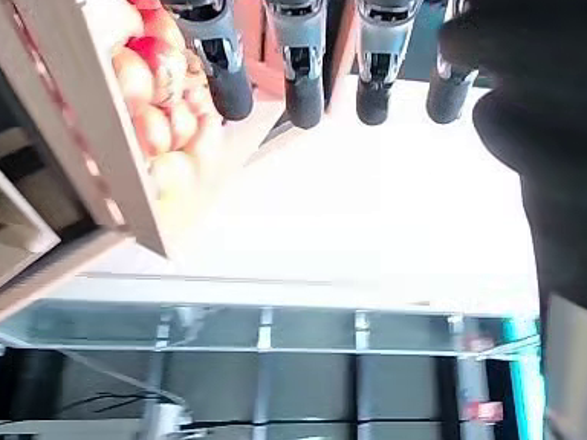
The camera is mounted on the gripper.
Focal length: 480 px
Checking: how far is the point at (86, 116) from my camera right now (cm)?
Somewhere near 44.5 centimeters.
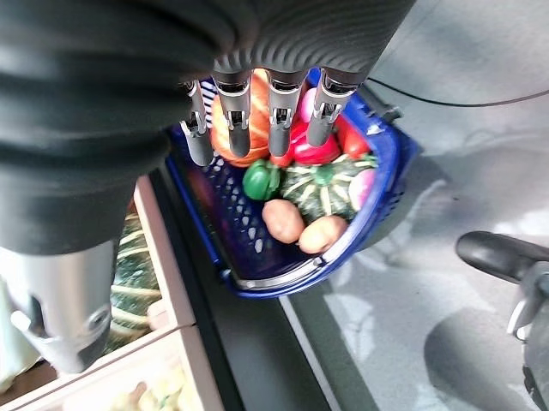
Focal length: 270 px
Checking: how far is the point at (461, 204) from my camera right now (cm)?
Somewhere near 55.2 centimeters.
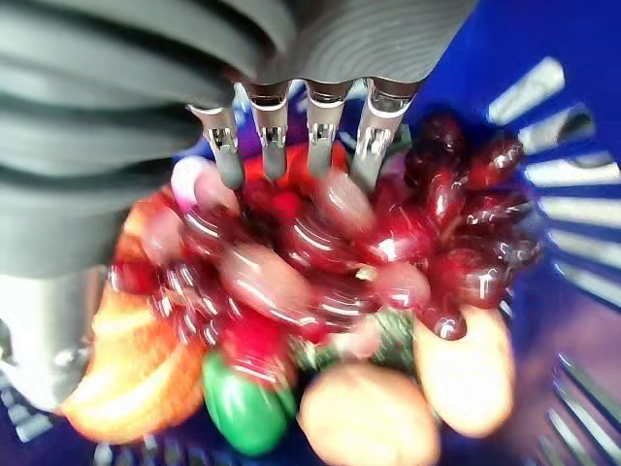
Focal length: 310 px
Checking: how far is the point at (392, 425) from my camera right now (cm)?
Somewhere near 21.9 centimeters.
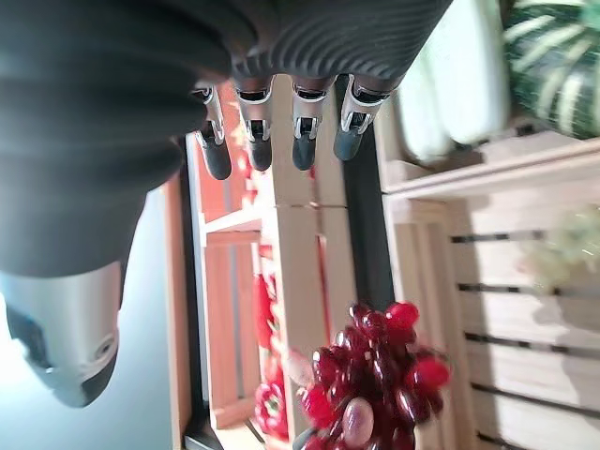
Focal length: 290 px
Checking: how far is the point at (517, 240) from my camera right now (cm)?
Somewhere near 40.8 centimeters.
